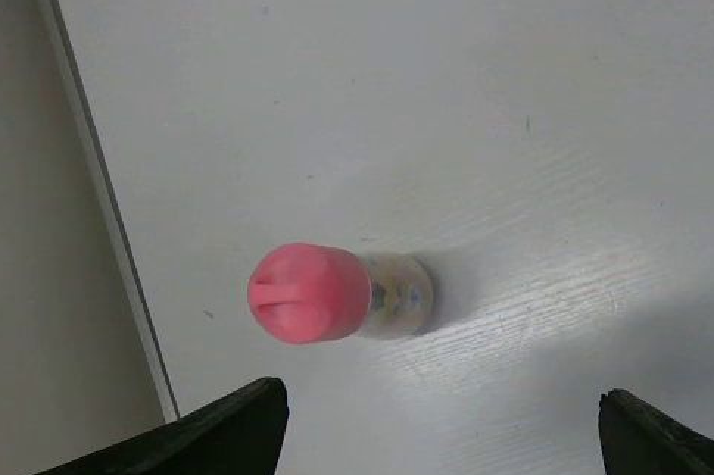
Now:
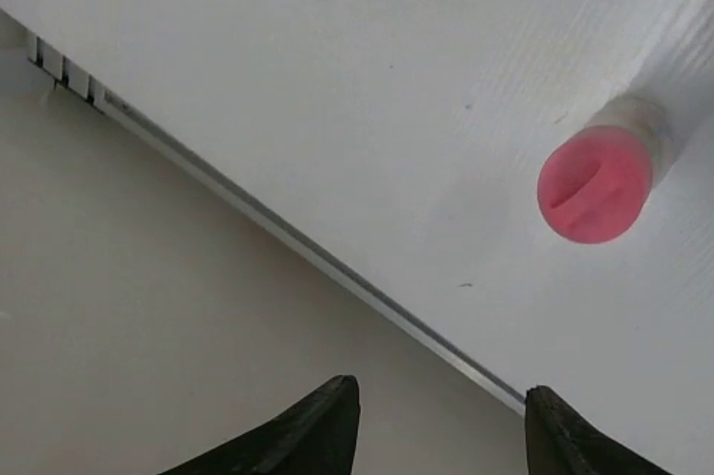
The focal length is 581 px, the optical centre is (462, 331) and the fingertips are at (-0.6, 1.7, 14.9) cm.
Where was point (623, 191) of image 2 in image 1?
[302, 306]
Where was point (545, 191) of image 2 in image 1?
[259, 268]
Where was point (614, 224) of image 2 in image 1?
[290, 330]
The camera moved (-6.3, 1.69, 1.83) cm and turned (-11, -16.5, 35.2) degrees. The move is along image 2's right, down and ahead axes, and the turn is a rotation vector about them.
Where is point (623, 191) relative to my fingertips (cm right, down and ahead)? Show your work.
In image 1: (302, 306)
Lens distortion: small
Without the rotation = (302, 306) rotated by (11, 16.5, -35.2) degrees = (444, 248)
Shift in x = 444 - 623 = -179 px
Pixels from centre = 444 - 462 = -18 px
Depth = (focal length * move right - pixels from centre * move ahead) / shift = (581 * (-6.3) - (-18) * 1.83) / (-179) = (-3660.3 - (-32.94)) / (-179) = -3627.36 / (-179) = 20.3 cm
Right of the camera = (x - centre x) * depth / focal length = (623 - 462) * 20.3 / 581 = 5.6 cm
Down from the camera = (y - centre y) * depth / focal length = (191 - 331) * 20.3 / 581 = -4.9 cm
From the fingertips = (right, down, depth) - fingertips = (5.6, -4.9, 20.3) - (-0.6, 1.7, 14.9) = (6.2, -6.6, 5.4) cm
Between the fingers? no
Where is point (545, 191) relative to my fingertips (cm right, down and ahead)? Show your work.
In image 1: (259, 268)
Lens distortion: small
Without the rotation = (259, 268) rotated by (11, 16.5, -35.2) degrees = (391, 242)
Shift in x = 391 - 545 = -154 px
Pixels from centre = 391 - 462 = -71 px
Depth = (focal length * move right - pixels from centre * move ahead) / shift = (581 * (-6.3) - (-71) * 1.83) / (-154) = (-3660.3 - (-129.93)) / (-154) = -3530.37 / (-154) = 22.9 cm
Right of the camera = (x - centre x) * depth / focal length = (545 - 462) * 22.9 / 581 = 3.3 cm
Down from the camera = (y - centre y) * depth / focal length = (191 - 331) * 22.9 / 581 = -5.5 cm
From the fingertips = (right, down, depth) - fingertips = (3.3, -5.5, 22.9) - (-0.6, 1.7, 14.9) = (3.9, -7.2, 8.0) cm
Between the fingers? no
